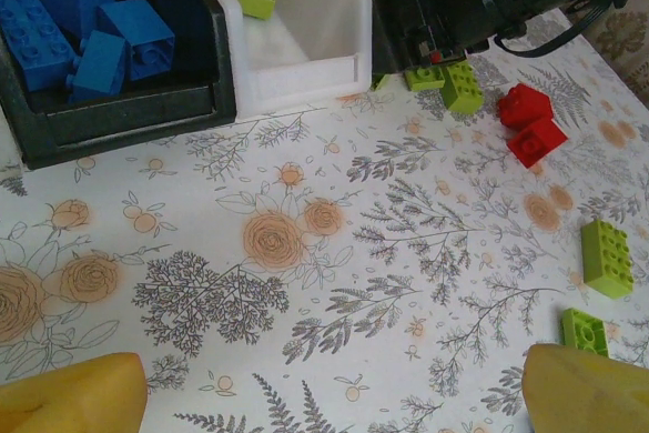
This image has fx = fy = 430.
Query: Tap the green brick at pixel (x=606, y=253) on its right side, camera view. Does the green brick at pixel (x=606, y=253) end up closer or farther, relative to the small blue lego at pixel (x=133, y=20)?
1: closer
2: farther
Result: 1
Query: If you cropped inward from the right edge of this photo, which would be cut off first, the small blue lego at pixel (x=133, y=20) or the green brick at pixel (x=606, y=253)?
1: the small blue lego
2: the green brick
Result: 2
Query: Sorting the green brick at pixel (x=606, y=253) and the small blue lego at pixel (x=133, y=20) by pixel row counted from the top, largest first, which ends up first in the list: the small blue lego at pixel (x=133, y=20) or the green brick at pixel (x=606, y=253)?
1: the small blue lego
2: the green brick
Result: 2
